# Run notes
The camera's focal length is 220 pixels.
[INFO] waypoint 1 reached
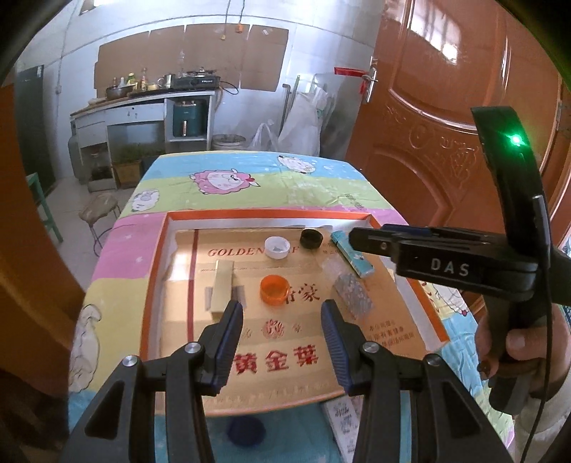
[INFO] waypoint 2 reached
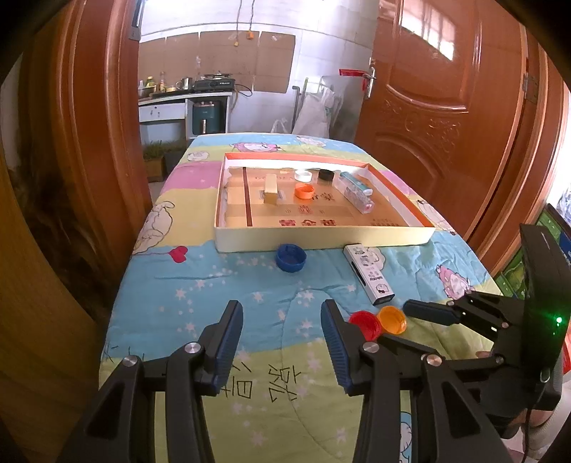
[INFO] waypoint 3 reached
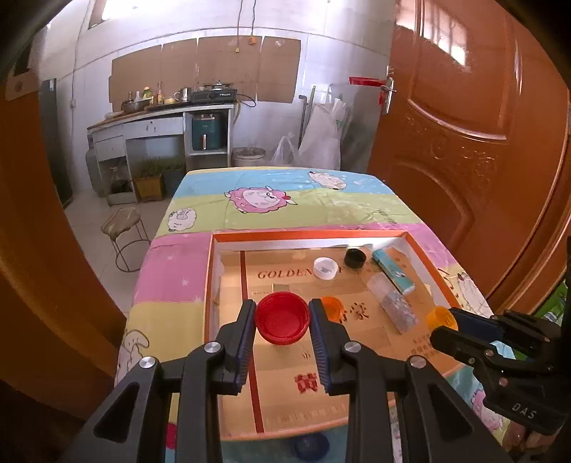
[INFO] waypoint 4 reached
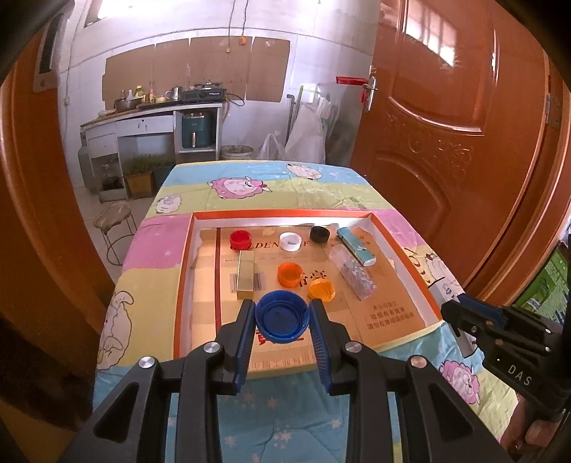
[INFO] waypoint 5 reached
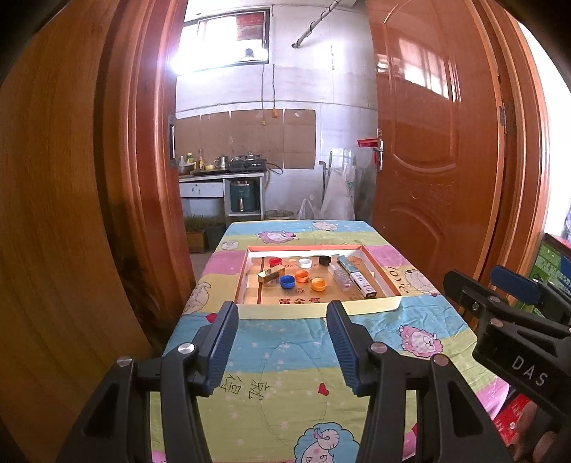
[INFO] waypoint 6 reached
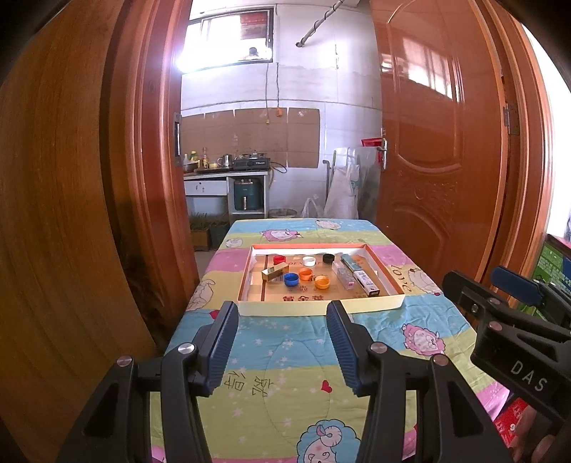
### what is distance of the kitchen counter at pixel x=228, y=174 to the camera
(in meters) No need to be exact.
1.72

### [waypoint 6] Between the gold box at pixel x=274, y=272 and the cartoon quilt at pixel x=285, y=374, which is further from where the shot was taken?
gold box

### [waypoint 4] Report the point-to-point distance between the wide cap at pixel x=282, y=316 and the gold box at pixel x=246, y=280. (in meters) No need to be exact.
0.12

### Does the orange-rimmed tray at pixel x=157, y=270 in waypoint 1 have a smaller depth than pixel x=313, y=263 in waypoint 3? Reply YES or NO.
YES

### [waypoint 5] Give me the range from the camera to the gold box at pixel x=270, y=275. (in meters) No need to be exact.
0.45

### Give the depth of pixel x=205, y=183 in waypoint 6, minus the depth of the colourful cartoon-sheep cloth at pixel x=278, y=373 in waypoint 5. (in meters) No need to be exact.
1.50

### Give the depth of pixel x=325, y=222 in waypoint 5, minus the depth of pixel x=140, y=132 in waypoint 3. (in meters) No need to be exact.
-0.33

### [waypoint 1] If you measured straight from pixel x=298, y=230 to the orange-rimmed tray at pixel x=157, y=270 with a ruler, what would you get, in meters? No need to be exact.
0.19

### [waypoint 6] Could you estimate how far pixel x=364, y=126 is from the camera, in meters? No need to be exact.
2.01

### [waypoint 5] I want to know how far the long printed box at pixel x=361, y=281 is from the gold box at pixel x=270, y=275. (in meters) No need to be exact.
0.19

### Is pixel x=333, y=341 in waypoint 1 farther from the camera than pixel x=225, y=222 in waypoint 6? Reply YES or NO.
NO

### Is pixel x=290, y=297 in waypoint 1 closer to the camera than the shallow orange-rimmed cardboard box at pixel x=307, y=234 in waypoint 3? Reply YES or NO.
YES

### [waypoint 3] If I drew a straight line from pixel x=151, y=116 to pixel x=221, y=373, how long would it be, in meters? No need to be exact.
1.67

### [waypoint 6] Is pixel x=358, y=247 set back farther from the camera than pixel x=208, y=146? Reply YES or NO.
NO

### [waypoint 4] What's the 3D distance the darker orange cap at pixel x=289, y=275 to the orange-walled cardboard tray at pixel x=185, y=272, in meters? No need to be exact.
0.12

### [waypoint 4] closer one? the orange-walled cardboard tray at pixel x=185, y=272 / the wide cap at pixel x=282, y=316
wide cap

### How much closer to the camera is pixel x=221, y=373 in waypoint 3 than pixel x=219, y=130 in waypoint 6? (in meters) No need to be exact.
1.96

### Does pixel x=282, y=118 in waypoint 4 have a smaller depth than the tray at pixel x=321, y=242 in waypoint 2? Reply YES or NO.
NO

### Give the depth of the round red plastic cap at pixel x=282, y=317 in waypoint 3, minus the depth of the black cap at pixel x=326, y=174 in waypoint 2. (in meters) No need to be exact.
-0.26

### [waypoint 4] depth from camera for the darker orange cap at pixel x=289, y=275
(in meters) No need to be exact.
0.26

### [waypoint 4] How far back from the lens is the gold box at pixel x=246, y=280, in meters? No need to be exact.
0.23

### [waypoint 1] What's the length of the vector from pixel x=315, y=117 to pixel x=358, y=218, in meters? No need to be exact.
1.17

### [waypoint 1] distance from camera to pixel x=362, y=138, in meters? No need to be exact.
0.87

